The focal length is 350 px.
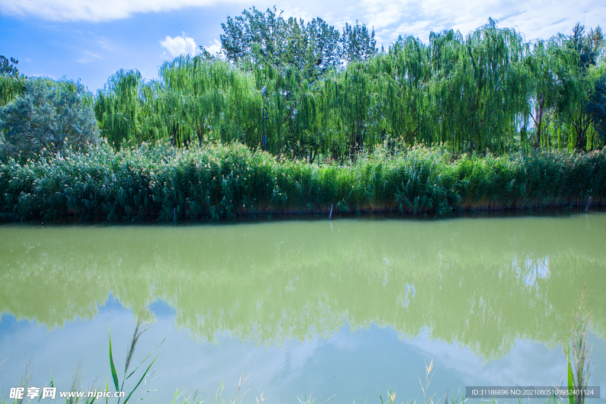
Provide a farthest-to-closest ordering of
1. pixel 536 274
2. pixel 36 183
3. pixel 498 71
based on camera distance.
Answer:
pixel 498 71 > pixel 36 183 > pixel 536 274

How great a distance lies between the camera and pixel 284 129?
1753cm

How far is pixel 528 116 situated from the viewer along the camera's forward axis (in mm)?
13539

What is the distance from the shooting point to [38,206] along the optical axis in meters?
10.7

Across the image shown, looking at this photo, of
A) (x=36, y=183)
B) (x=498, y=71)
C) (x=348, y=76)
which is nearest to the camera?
(x=36, y=183)

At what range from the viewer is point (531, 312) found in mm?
4215

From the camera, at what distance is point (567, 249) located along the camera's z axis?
6.83 m

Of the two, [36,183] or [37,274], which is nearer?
[37,274]

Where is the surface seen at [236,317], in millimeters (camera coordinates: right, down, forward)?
(-816, 1415, 4293)

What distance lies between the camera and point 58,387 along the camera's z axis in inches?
113

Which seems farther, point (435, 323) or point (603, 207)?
point (603, 207)

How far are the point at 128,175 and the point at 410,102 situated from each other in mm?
11276

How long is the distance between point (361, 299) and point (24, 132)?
14.9m

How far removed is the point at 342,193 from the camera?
11.3 m

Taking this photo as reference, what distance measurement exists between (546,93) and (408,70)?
527 centimetres

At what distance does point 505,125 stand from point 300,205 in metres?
8.49

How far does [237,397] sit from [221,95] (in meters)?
13.8

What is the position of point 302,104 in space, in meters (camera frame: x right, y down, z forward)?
(-0.04, -4.60, 16.61)

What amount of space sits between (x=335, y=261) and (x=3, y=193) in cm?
1081

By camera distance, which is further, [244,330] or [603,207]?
[603,207]

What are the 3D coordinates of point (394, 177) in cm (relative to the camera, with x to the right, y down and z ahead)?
(286, -78, 1094)

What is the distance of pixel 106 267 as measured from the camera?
6316mm

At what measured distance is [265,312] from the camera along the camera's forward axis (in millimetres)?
4398
